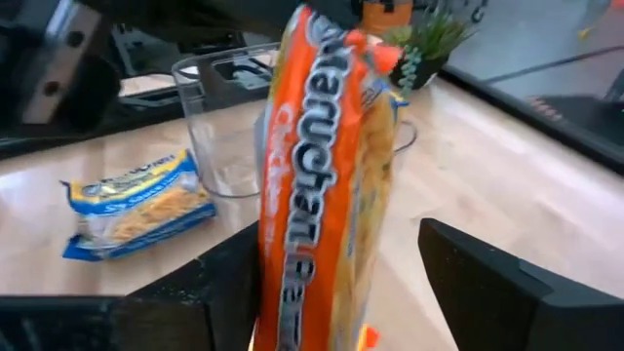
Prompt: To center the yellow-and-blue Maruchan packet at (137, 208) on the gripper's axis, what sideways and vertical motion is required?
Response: left: 17.6 centimetres, down: 7.5 centimetres

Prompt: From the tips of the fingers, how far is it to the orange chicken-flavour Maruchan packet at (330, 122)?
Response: 4.7 centimetres

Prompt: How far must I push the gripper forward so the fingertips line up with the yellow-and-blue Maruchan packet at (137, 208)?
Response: 17.0 centimetres

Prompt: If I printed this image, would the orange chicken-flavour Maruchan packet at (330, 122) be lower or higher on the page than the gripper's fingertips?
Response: higher

